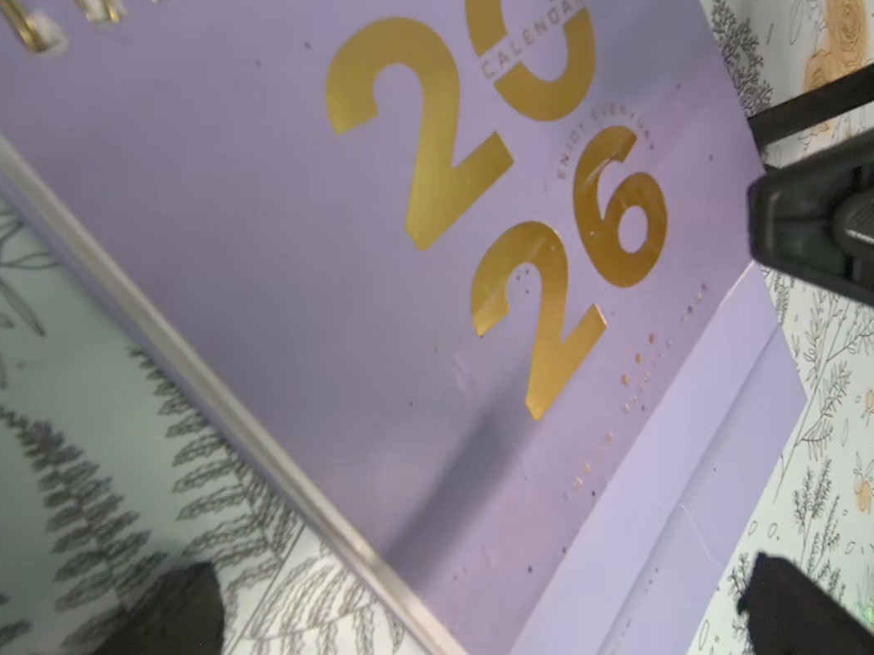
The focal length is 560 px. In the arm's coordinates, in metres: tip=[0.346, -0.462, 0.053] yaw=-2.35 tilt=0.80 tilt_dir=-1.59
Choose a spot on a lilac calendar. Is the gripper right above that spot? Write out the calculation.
Lilac calendar: at (375, 144)
Going straight down, the gripper lands at: (410, 535)
Gap right in the picture ≈ -0.012 m
Gap up in the picture ≈ 0.073 m
Picture right, in the arm's axes = (cos(yaw), sin(yaw)) = (cos(-2.35), sin(-2.35)) = (-0.703, -0.711)
Picture up, in the arm's axes = (-sin(yaw), cos(yaw)) = (0.711, -0.703)
Move = gap right × picture right + gap up × picture up = -0.012 × (-0.703, -0.711) + 0.073 × (0.711, -0.703) = (0.060, -0.043) m
Target = tip + move = (0.346, -0.462) + (0.060, -0.043) = (0.406, -0.505) m
Distance to move = √(0.060² + (-0.043)²) = 0.074 m
Lined up (within 0.02 m)? 0.074 ≥ 0.02, so no
